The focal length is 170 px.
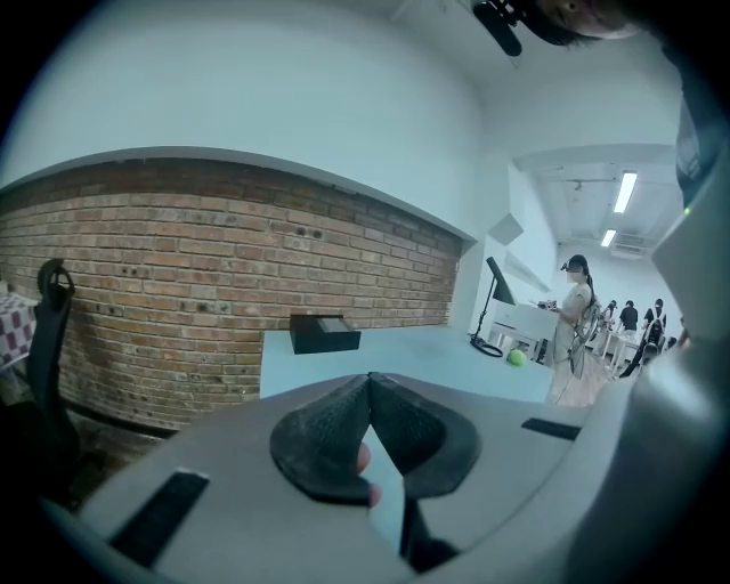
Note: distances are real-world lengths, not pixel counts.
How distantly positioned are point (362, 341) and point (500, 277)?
786 millimetres

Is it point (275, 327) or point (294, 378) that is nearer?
point (294, 378)

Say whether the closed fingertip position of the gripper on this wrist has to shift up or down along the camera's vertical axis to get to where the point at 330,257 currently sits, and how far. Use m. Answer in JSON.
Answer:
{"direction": "up", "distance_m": 0.198}

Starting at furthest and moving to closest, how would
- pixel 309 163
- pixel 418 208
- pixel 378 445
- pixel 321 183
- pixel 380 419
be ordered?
pixel 418 208 > pixel 321 183 > pixel 309 163 > pixel 378 445 > pixel 380 419

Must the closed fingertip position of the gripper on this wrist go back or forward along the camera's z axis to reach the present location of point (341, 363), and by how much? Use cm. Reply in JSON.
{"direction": "forward", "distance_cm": 44.4}

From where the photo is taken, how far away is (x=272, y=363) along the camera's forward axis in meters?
0.47

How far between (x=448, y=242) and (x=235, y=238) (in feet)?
4.05

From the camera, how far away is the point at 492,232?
1031mm

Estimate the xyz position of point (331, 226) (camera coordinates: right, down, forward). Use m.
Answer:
(-0.155, -0.281, 0.738)

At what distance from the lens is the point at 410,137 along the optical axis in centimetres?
68.0

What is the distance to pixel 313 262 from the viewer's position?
2.395 feet

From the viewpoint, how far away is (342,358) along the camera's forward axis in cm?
58.2

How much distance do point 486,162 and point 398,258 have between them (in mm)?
1057

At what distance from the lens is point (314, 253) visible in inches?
28.59

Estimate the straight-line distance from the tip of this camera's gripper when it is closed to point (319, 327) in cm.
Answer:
56.4

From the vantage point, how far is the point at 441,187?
0.83 metres

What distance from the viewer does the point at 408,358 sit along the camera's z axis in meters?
0.65

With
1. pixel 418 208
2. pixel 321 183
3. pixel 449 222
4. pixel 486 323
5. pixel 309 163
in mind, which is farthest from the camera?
pixel 486 323

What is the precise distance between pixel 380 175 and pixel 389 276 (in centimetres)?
50.6

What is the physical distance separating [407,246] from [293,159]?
70.9 centimetres

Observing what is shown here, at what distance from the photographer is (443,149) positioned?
791 millimetres

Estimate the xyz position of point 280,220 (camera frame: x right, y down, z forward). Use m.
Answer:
(-0.349, -0.279, 0.633)

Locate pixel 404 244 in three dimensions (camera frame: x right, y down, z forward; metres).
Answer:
(0.216, -0.252, 0.944)

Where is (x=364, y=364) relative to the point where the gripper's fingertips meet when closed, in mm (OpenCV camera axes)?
(-13, 209, 461)

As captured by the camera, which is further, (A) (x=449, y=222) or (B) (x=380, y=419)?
(A) (x=449, y=222)

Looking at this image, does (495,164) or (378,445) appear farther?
(495,164)

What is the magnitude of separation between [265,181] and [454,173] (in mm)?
1018
